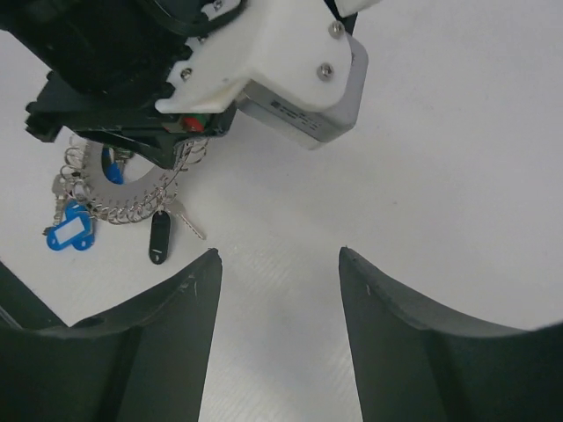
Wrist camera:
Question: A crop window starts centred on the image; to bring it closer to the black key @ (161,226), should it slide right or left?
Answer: Left.

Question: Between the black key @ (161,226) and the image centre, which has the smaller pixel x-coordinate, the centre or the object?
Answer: The object.

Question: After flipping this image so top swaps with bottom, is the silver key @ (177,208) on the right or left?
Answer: Left.

